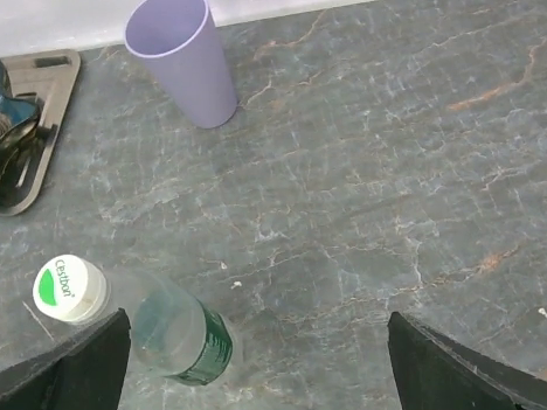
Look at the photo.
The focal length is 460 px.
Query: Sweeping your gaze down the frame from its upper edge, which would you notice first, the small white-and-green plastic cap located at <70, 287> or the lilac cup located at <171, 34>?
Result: The lilac cup.
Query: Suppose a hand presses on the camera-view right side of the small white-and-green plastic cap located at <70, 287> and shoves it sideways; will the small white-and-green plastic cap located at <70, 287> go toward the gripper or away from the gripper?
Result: Away from the gripper.
